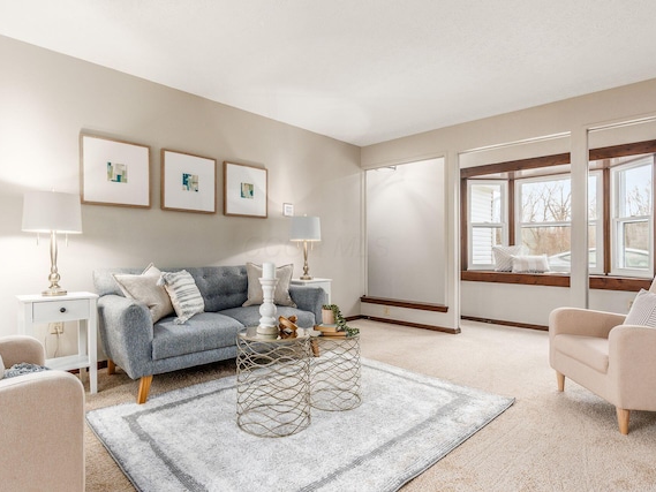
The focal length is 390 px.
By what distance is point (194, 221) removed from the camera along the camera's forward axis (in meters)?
3.81

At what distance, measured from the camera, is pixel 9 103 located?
2.76 m

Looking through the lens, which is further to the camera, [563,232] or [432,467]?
[563,232]

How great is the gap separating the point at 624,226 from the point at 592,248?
430 mm

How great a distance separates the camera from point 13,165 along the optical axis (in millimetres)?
2775

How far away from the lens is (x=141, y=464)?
5.82 feet

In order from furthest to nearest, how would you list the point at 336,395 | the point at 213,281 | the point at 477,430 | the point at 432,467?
the point at 213,281, the point at 336,395, the point at 477,430, the point at 432,467

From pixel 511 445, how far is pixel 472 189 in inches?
177

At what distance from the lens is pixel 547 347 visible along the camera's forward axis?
163 inches

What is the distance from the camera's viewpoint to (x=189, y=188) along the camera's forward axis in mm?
3756

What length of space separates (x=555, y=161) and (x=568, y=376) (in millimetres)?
3437

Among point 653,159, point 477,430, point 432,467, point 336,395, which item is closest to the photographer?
point 432,467

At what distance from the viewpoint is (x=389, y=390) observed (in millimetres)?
2769

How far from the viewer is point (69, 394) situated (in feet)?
3.87

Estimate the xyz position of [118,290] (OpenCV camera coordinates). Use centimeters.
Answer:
(-162, 35, 296)

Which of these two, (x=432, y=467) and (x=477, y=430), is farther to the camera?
(x=477, y=430)

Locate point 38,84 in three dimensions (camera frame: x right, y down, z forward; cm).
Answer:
(-220, -122, 289)

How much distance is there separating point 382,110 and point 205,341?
3052mm

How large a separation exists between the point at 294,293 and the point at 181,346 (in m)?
1.36

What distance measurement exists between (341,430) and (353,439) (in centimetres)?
11

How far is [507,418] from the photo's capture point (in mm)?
2369

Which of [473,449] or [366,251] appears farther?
[366,251]

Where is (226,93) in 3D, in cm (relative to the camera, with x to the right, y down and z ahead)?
(-100, -150, 381)
